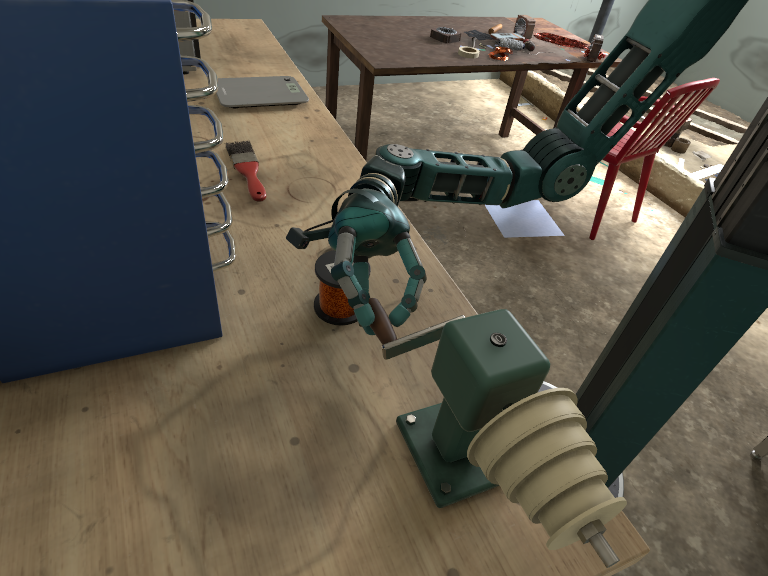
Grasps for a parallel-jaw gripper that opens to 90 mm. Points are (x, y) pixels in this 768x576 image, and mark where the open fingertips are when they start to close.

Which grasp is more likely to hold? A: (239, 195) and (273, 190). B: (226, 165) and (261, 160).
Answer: B

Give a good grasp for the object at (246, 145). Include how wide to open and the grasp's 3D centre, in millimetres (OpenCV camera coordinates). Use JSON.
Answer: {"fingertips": [[231, 173], [264, 170]], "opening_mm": 67, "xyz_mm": [-275, -235, 1020]}

